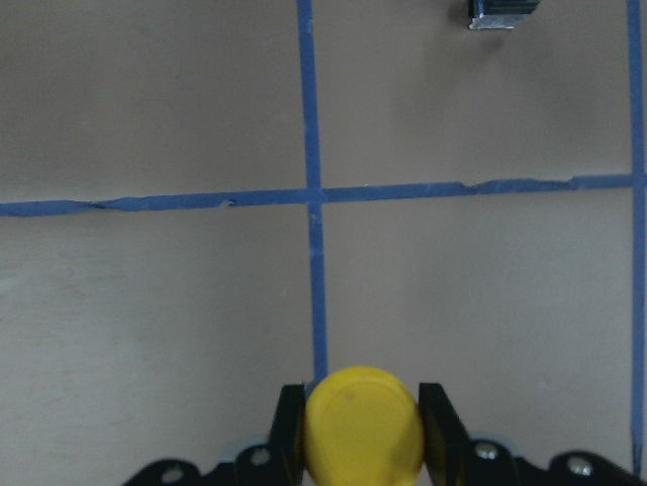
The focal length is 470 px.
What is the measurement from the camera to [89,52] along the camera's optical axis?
29.4cm

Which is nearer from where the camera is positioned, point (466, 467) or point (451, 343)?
point (466, 467)

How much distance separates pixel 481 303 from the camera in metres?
0.330

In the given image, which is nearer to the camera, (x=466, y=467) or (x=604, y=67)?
(x=466, y=467)

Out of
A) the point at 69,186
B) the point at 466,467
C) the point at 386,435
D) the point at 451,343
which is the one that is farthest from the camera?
the point at 451,343

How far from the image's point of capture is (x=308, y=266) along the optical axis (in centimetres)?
31.6

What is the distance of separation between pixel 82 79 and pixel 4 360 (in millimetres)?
185

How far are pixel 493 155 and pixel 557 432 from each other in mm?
206

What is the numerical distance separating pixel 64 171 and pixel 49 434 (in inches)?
6.69

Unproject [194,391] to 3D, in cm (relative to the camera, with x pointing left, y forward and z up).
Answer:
(8.7, 31.1, -9.8)

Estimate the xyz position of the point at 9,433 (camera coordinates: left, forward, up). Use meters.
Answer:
(0.203, 0.300, -0.123)

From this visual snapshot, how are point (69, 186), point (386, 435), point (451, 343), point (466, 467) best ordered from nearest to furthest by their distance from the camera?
point (466, 467) < point (386, 435) < point (69, 186) < point (451, 343)

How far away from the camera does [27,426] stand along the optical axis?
30.1cm

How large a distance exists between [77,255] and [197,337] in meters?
0.092

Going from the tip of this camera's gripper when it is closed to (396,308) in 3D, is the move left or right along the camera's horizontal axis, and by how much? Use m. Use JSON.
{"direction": "right", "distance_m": 0.037}

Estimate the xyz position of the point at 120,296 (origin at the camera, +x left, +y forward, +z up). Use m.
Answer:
(0.132, 0.304, -0.034)

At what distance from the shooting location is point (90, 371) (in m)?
0.304

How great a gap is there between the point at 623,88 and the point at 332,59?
0.684ft

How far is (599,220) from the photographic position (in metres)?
0.336

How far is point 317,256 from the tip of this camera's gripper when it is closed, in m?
0.164

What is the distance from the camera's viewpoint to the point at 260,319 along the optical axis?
0.314 m

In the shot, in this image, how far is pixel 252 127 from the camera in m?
0.307

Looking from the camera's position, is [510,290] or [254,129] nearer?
[254,129]

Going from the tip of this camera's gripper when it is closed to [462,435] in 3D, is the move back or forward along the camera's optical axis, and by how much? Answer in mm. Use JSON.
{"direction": "back", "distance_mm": 39}

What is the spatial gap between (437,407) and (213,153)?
225mm

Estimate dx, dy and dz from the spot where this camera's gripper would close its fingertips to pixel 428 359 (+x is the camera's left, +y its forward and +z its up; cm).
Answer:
(-6.0, 16.7, -2.4)

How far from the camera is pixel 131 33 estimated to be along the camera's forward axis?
296 mm
